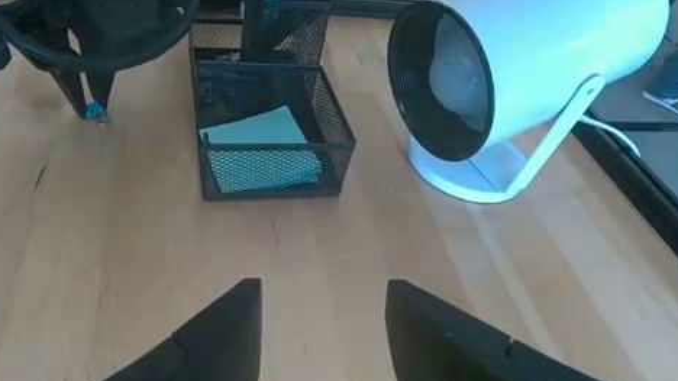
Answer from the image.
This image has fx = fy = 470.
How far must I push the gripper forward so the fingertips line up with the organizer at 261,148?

Around 21.5 centimeters

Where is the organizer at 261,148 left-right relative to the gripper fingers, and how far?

2.3 centimeters left

